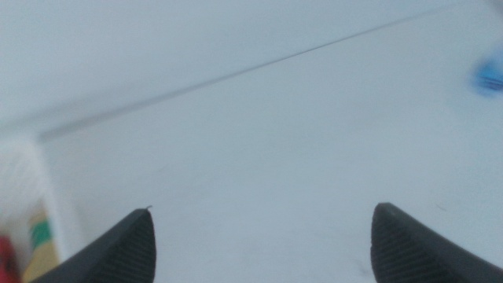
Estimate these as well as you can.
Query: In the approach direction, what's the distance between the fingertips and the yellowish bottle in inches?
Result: 9.9 inches
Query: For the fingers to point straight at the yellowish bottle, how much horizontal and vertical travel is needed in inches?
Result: 10.0 inches left; 8.6 inches down
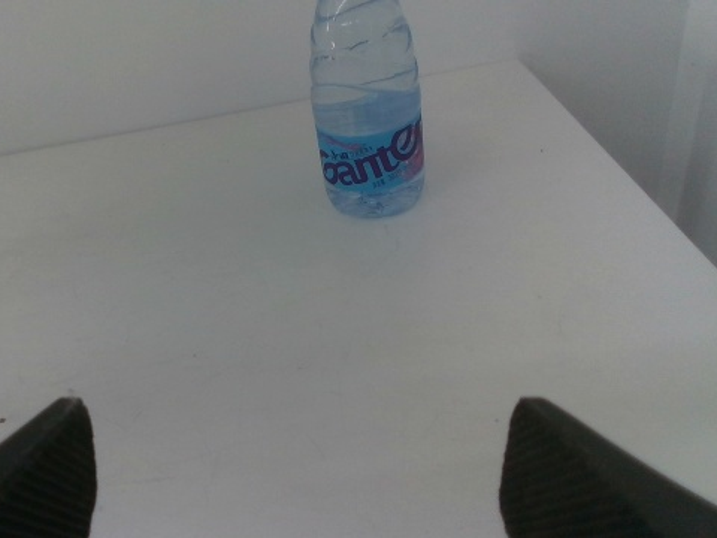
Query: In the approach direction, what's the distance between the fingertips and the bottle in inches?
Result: 11.4 inches
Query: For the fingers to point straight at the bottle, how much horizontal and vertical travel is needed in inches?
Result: 1.9 inches right; 1.7 inches up
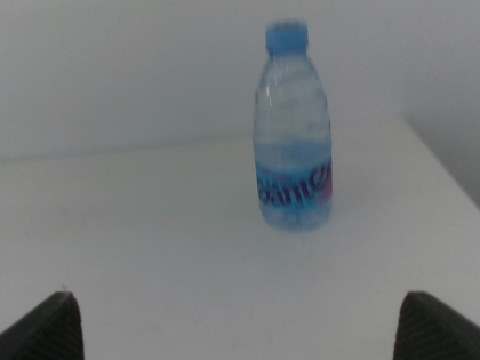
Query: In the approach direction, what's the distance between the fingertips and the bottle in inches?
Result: 11.4 inches
